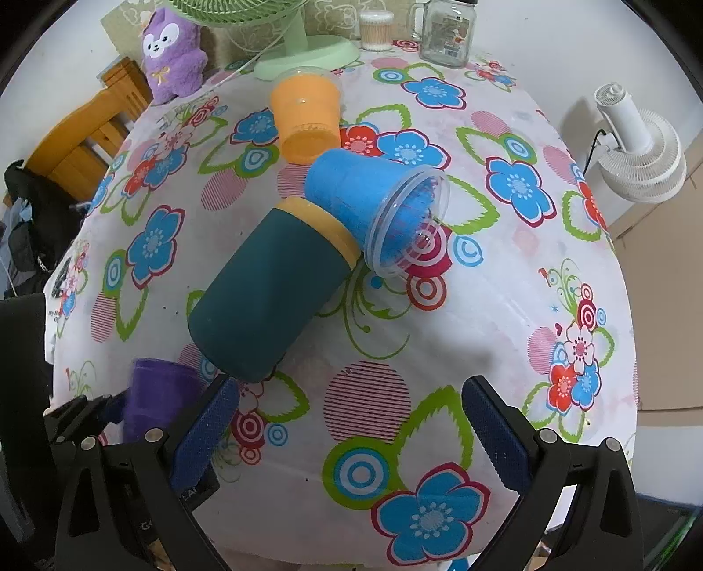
### Pick the farther one: point 261,280 or point 463,354. Format: JSON
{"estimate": "point 463,354"}

### Estimate how far from the lens point 367,435 is. I need it in cm. Format: JSON
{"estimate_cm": 16.4}

### What depth would a depth sensor at the camera report for point 281,485, in cm? Format: JSON
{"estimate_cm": 15.6}

### Along the viewing direction, how far away is point 249,279, in cm? Format: JSON
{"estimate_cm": 14.2}

### Which is nearer to us in this shot, point 176,390 or point 447,442? Format: JSON
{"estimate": "point 176,390"}

